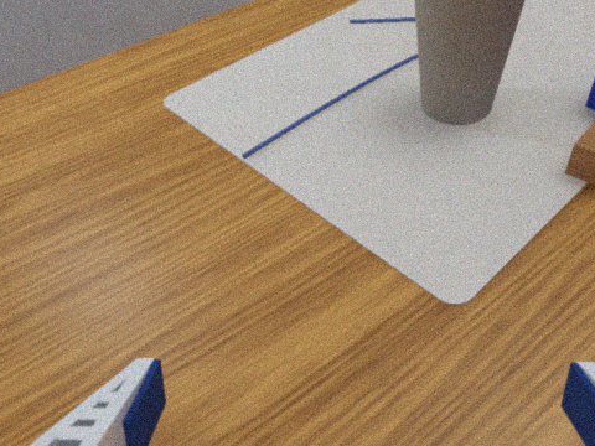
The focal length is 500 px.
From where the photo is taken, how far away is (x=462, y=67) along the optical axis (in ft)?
1.065

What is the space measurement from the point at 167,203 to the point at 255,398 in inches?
6.23

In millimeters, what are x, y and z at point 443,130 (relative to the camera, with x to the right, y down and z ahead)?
(107, -68, 360)

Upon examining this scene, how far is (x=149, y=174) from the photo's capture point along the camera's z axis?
37.0cm

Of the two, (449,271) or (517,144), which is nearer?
(449,271)

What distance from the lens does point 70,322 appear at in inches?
11.22

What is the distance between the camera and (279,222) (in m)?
0.319

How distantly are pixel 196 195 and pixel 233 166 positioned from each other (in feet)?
0.117

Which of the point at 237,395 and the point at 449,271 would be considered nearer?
the point at 237,395

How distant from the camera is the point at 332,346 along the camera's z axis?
0.828ft

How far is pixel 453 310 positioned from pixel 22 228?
0.282 metres

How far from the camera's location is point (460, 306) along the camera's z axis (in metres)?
0.258

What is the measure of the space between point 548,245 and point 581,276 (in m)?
0.025

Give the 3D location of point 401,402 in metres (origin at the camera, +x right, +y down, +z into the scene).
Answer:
(0.048, 0.082, 0.228)

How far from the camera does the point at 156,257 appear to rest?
0.311 metres

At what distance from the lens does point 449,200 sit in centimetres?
31.1
